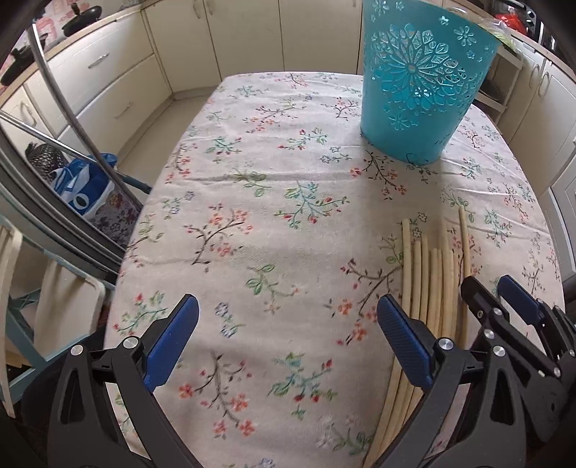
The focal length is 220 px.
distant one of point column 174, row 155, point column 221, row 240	point column 174, row 155
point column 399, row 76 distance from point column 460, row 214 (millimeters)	134
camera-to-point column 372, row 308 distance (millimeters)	132
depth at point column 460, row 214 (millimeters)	162
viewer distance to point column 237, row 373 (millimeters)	114
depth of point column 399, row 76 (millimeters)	124
